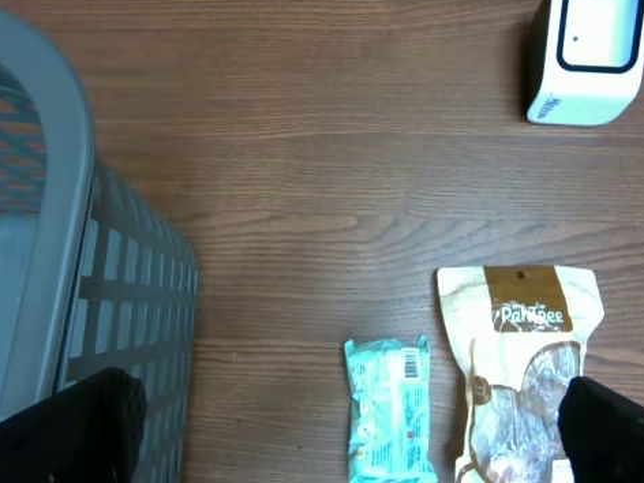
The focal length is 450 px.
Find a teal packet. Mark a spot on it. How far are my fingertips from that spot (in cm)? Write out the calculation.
Where the fingertips would meet: at (344, 396), depth ≈ 9.5 cm
Teal packet: at (388, 364), depth ≈ 39.5 cm
Ahead = object depth − fingertip depth = 39.5 − 9.5 = 30.0 cm
Right of the fingertips ≈ 3.6 cm
Down from the fingertips ≈ 7.8 cm
Distance = √(ahead² + right² + down²) = √(30.0² + 3.6² + 7.8²) = 31.2 cm
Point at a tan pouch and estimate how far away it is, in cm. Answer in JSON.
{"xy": [524, 311], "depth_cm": 39.0}
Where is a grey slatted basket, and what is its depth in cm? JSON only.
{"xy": [53, 270], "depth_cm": 13.1}
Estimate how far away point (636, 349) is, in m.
0.416
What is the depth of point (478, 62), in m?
0.469
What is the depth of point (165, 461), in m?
0.333
